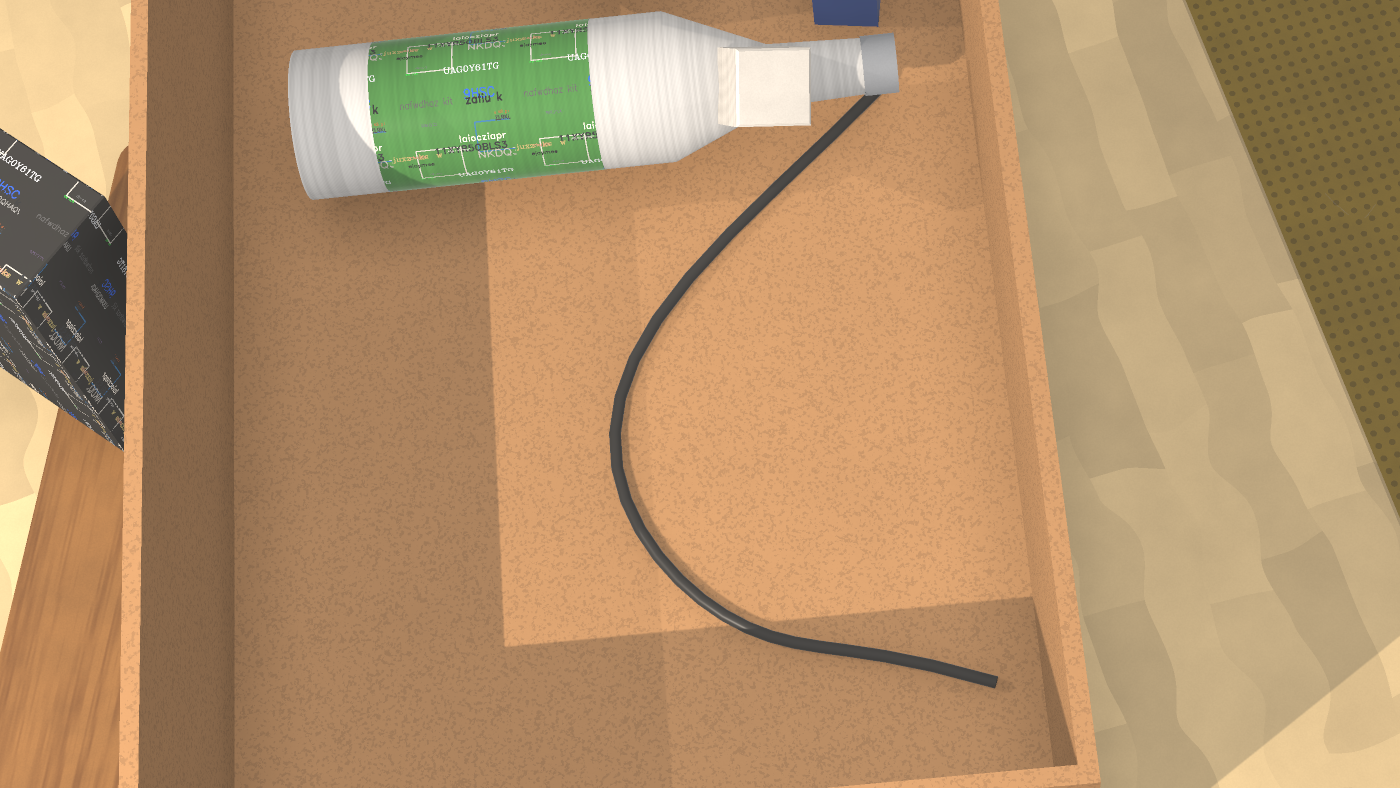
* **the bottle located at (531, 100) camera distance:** 140 centimeters.
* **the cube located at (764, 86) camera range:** 138 centimeters.
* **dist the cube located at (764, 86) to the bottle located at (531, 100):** 12 centimeters.
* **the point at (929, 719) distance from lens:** 133 centimeters.
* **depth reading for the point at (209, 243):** 141 centimeters.
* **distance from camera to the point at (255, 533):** 140 centimeters.
